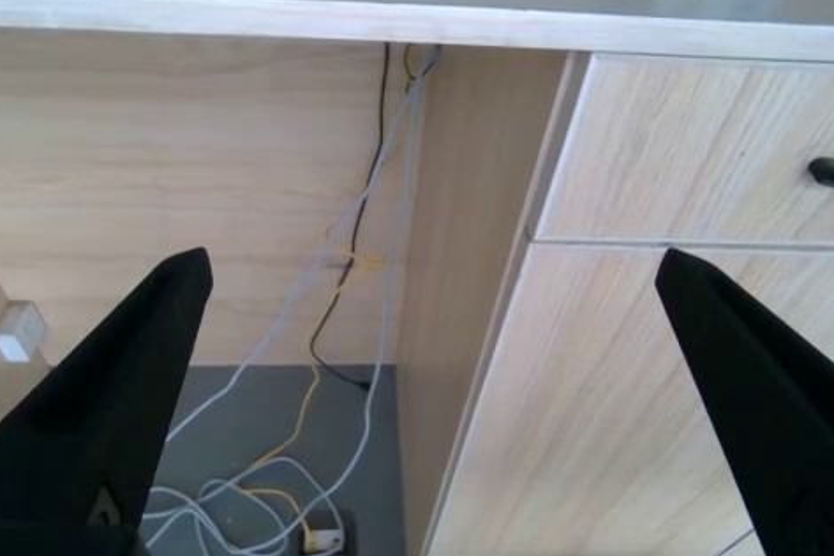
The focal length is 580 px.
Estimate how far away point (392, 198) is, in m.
0.965
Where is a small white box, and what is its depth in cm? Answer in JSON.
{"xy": [18, 334], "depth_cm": 108.4}
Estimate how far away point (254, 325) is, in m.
1.204
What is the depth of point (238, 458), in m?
1.162
